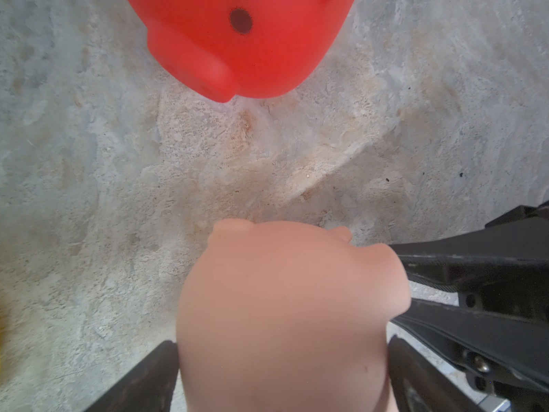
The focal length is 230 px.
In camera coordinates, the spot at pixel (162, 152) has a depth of 15 centimeters.
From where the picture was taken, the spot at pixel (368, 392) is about 7 centimeters away.
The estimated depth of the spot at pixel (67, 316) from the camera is 15 centimeters.
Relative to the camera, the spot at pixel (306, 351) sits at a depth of 7 centimeters.
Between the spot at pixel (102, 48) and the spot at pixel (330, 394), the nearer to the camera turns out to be the spot at pixel (330, 394).
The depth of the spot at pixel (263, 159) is 16 centimeters.
